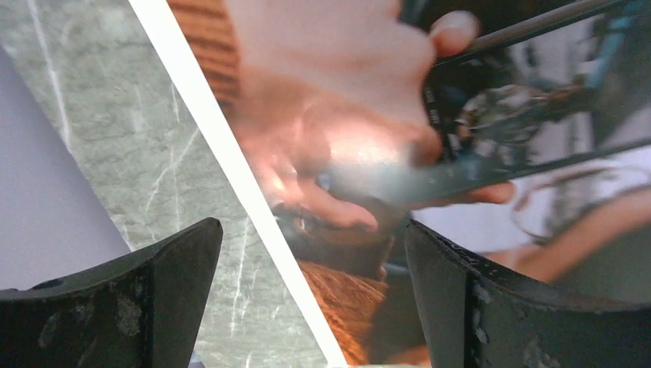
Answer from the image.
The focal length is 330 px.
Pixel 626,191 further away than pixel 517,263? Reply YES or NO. NO
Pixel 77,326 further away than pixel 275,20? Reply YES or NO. NO
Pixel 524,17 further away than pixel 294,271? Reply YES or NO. NO
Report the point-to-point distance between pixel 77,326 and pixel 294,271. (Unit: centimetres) Roughly 18.4 centimetres
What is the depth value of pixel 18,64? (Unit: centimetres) Roughly 19.1 centimetres
